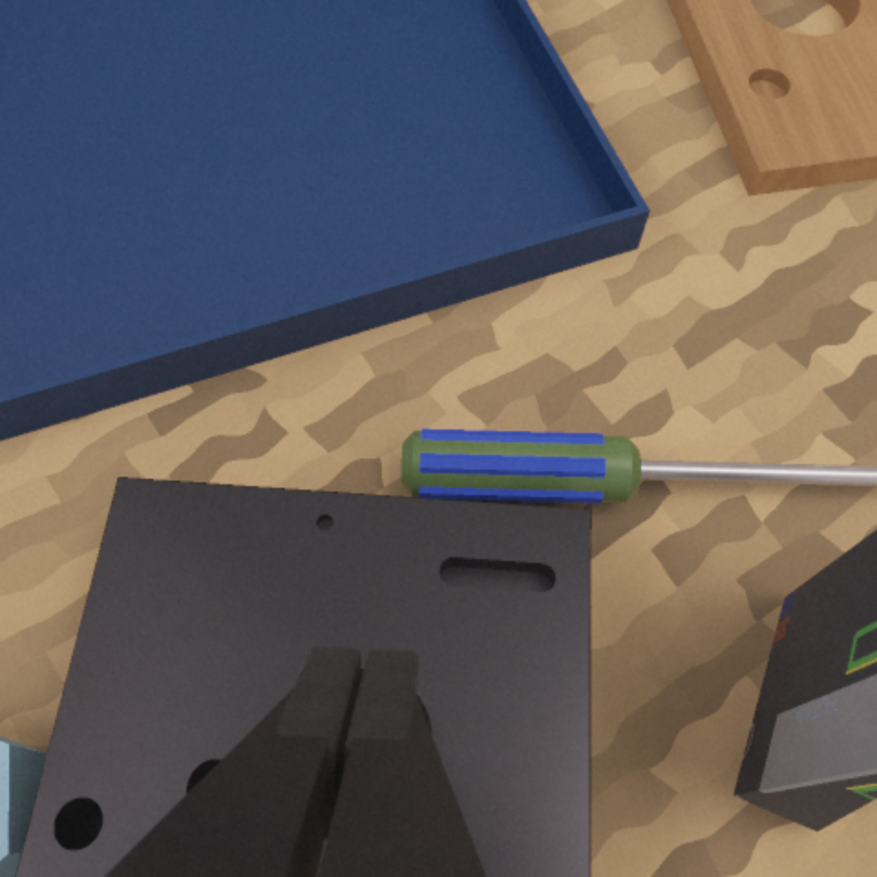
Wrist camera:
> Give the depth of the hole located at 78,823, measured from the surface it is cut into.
1.5 cm
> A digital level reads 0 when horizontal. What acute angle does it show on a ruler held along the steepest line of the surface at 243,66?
0 deg
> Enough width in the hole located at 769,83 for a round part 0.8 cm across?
yes
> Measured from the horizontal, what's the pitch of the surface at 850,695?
90 deg
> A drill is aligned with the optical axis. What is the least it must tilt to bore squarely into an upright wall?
64 deg
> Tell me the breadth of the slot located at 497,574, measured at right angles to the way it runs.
0.7 cm
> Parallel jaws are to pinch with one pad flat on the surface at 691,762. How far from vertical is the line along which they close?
0 deg
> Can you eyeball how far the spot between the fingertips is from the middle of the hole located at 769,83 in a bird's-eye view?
24.2 cm
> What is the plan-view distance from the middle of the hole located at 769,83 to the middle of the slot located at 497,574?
20.1 cm
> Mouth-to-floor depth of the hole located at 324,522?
0.3 cm
